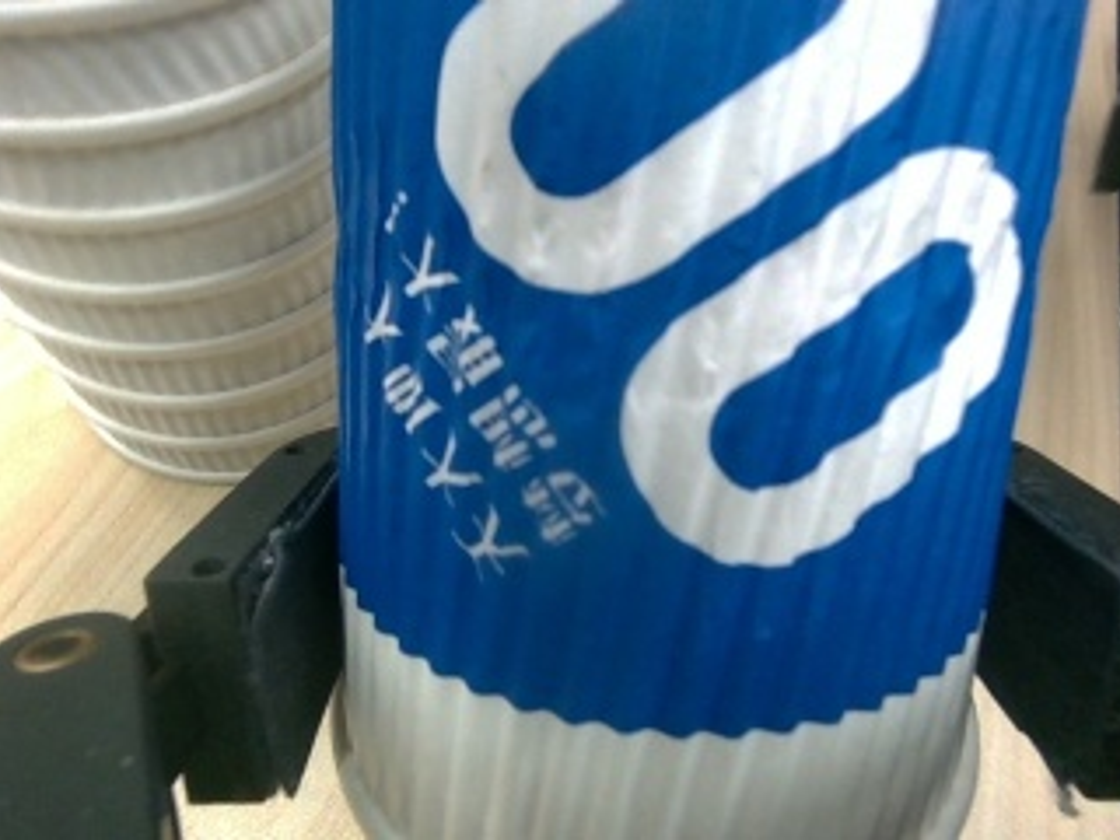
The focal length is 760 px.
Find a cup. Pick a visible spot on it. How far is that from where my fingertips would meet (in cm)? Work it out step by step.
Where the fingertips would meet: pixel (635, 470), depth ≈ 11.4 cm
Cup: pixel (698, 204), depth ≈ 4.8 cm
Forward = object depth - fingertip depth = 4.8 - 11.4 = -6.6 cm
Right of the fingertips ≈ -0.1 cm
Down from the fingertips ≈ -2.1 cm
Distance = √(forward² + right² + down²) = √((-6.6)² + (-0.1)² + (-2.1)²) = 6.9 cm
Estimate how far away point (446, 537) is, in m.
0.059
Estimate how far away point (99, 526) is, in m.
0.162
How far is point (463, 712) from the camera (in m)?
0.061
